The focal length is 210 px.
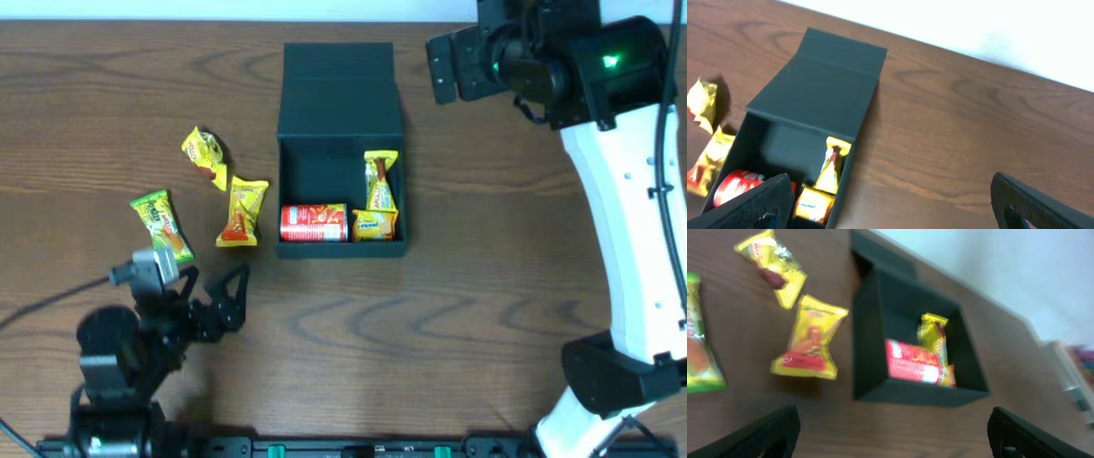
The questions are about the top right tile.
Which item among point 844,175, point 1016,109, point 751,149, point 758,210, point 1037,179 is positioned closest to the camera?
point 758,210

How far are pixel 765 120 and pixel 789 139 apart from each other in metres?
0.059

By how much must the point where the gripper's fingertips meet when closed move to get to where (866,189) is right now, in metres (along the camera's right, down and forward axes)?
(-0.045, 0.119, 0.325)

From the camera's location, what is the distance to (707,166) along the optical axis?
0.376m

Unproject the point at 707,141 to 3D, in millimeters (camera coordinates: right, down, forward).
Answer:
(-370, 57, 418)

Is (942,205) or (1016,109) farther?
(1016,109)

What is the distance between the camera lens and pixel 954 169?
1.452ft

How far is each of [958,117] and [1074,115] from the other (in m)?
0.292

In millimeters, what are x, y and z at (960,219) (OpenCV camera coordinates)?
(147, 217, 418)

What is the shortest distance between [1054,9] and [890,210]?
1.560 feet

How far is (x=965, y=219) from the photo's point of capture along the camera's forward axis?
41.9cm

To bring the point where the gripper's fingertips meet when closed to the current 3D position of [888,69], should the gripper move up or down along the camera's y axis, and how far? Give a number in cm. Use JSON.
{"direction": "up", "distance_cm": 13.9}

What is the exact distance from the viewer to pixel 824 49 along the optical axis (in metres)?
0.490

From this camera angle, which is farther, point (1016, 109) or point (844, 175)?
point (1016, 109)

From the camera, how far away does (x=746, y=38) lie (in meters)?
0.483

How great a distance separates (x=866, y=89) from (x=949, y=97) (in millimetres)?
194

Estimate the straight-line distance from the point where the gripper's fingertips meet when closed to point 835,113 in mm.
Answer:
310

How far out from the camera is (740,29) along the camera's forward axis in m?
0.488

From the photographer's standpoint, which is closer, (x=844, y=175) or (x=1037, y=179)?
(x=844, y=175)

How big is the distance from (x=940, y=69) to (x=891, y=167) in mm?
261

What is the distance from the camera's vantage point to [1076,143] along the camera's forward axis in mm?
478

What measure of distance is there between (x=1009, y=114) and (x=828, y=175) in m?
0.425

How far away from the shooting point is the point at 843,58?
487 millimetres

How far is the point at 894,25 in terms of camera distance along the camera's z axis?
1.638 feet

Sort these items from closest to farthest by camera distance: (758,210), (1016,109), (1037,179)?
(758,210) → (1037,179) → (1016,109)

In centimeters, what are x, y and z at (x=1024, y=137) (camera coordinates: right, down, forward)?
(31.5, 5.6, 47.3)

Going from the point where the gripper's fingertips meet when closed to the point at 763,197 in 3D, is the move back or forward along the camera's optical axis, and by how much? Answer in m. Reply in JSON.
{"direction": "back", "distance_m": 0.018}
